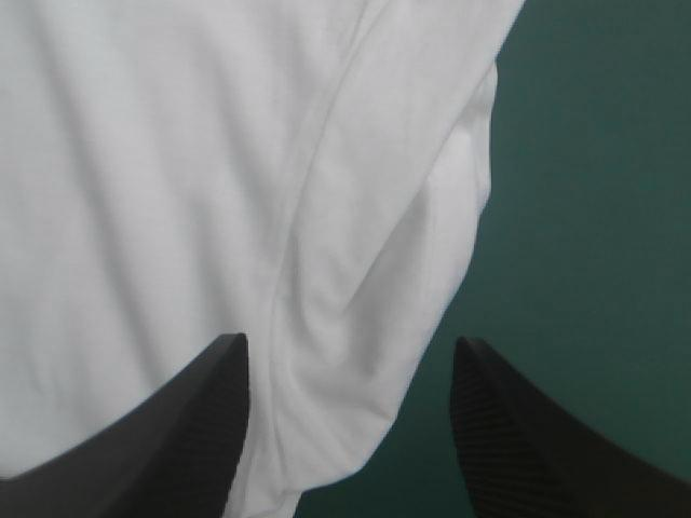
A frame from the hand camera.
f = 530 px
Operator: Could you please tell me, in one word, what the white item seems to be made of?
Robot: Fabric
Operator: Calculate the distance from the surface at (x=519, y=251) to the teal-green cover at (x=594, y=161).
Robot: approx. 1.9 inches
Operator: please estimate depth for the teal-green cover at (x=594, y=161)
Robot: approx. 8.6 inches
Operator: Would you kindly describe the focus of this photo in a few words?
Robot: Soft and slightly blurry
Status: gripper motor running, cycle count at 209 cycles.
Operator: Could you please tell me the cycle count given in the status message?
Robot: 209 cycles
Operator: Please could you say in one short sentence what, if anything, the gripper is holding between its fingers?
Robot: The gripper doesn't appear to be holding anything between its fingers.
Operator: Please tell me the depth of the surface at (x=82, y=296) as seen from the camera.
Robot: approx. 8.7 inches
